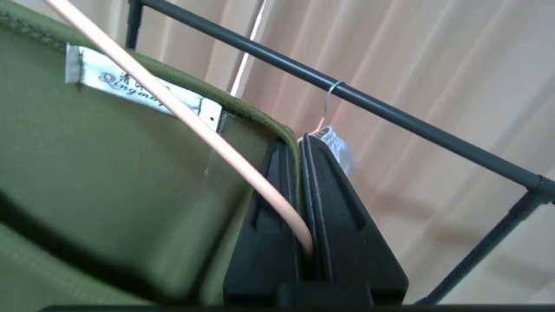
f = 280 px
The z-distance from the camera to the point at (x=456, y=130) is 57 centimeters.
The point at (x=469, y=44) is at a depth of 51 centimeters.
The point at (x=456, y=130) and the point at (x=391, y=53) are 21 centimeters apart.
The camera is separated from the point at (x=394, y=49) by 53 centimeters.
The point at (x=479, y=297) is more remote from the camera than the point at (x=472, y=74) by 25 centimeters.
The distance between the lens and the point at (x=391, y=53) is 54 centimeters.
